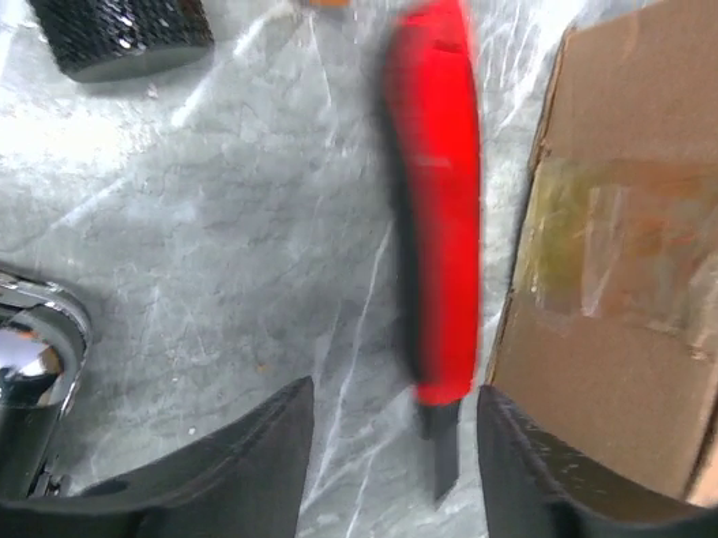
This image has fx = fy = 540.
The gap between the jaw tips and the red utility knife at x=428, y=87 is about 10.0 cm.
